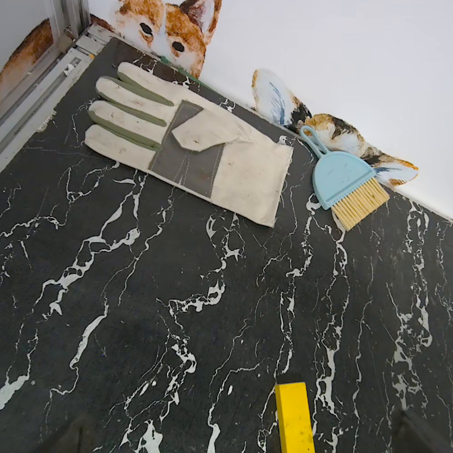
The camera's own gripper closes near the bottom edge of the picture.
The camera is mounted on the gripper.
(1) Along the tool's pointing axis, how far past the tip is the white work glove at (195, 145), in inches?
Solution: 13.3 in forward.
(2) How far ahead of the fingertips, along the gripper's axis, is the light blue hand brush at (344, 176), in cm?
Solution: 38.5 cm from the fingertips.
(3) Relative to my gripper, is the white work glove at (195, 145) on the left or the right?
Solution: Going by the photo, left.
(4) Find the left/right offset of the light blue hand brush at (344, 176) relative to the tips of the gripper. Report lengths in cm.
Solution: About 14.5 cm to the right, I think.
